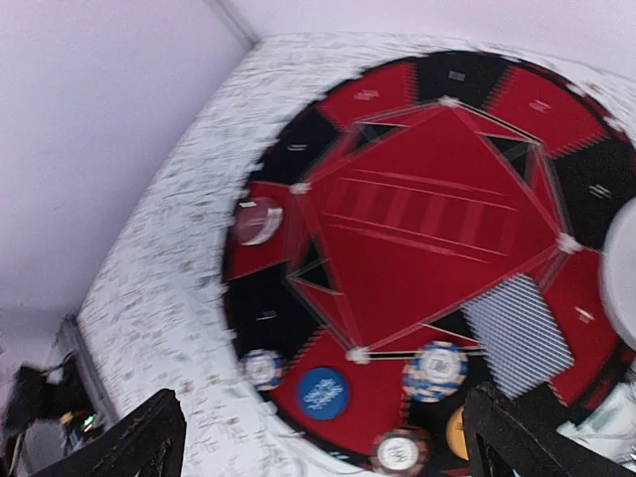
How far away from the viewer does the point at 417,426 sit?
0.236 meters

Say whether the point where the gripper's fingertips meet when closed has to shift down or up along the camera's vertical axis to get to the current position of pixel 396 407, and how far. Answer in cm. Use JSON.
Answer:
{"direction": "down", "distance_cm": 8.9}

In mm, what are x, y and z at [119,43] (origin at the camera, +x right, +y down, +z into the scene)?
(-364, -353, 474)

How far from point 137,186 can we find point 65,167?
0.527 feet

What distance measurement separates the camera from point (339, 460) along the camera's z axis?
0.252m

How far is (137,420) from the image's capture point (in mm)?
71

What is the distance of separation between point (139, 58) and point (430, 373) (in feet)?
2.200

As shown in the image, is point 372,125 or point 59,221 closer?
point 372,125

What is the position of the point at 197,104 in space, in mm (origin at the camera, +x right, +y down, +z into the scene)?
(-256, -276, 643)

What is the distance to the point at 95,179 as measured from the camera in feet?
1.799

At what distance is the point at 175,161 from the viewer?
57.8 centimetres

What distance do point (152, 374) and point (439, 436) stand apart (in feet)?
1.198

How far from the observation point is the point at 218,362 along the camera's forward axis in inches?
13.96

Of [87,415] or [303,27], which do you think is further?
[303,27]

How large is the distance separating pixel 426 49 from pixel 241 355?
1.471 feet

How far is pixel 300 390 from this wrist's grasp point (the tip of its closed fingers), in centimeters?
22.1

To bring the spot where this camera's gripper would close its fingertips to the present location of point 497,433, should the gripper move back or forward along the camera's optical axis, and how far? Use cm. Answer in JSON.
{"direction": "back", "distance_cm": 2.0}

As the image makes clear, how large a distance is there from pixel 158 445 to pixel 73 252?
0.662m

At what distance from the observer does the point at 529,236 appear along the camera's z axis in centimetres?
25.3

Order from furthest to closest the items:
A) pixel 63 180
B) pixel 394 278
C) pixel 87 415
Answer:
pixel 63 180 → pixel 87 415 → pixel 394 278

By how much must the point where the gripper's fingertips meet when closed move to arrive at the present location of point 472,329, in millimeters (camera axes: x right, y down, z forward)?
(122, 22, 155)

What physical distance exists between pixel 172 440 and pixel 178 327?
0.353 metres

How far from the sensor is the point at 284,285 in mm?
351

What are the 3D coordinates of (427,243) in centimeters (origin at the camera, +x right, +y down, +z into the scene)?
(9.7, 0.6, 29.6)

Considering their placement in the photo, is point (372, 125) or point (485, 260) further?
point (372, 125)

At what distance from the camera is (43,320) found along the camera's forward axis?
1.784ft

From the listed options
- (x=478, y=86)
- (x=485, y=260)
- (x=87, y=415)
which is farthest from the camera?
(x=87, y=415)
